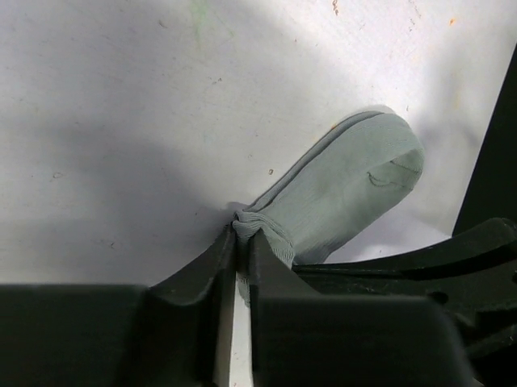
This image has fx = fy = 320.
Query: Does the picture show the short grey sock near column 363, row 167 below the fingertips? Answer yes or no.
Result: No.
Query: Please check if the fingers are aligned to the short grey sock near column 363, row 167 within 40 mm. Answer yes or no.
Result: No
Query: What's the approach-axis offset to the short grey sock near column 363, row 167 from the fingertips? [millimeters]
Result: 41 mm or so.
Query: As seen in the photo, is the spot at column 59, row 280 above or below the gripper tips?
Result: The spot at column 59, row 280 appears below the gripper tips in the photo.
